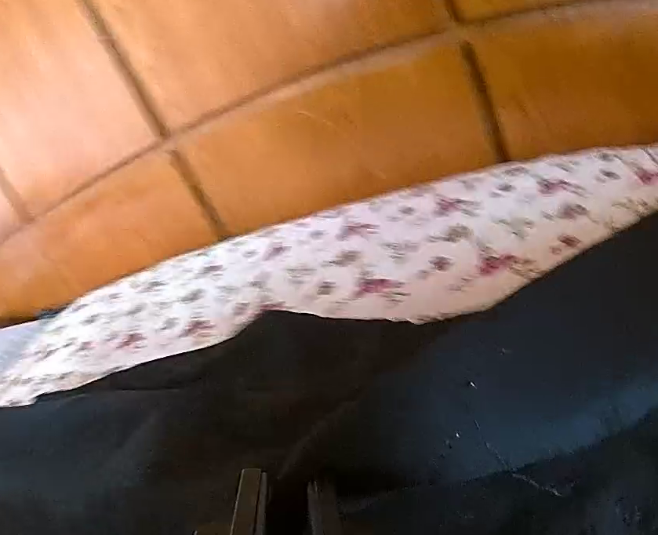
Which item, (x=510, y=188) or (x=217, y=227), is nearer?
(x=510, y=188)

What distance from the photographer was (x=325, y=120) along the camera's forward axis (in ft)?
1.76

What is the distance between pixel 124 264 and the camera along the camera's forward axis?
75.8 cm

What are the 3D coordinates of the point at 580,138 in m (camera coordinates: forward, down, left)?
(0.456, -0.148, -0.269)

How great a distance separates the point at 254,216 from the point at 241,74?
0.19 metres

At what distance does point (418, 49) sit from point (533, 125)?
142mm

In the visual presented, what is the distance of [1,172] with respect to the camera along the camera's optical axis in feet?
2.33

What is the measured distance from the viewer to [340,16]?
1.523 ft

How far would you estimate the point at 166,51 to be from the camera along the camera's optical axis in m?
0.53

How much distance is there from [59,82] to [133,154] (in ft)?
0.54

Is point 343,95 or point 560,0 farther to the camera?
point 343,95

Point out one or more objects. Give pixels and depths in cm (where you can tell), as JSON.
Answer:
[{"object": "flowered bed", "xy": [364, 255]}, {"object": "pants", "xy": [520, 405]}, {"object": "wooden wardrobe", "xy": [285, 5], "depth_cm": 47.0}]

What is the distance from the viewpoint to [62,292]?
0.85m

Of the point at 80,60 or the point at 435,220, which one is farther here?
the point at 80,60

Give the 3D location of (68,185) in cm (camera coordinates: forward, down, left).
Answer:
(69.2, -14.8, 41.2)

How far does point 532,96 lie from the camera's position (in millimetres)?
451

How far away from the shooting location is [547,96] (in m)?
0.45

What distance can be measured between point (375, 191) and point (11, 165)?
2.033 feet
